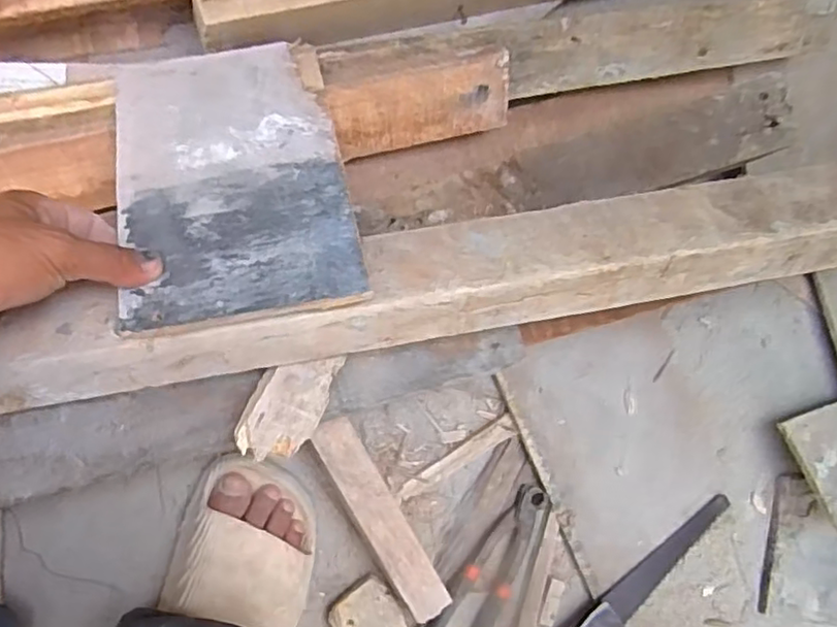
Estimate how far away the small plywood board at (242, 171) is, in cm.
45.1
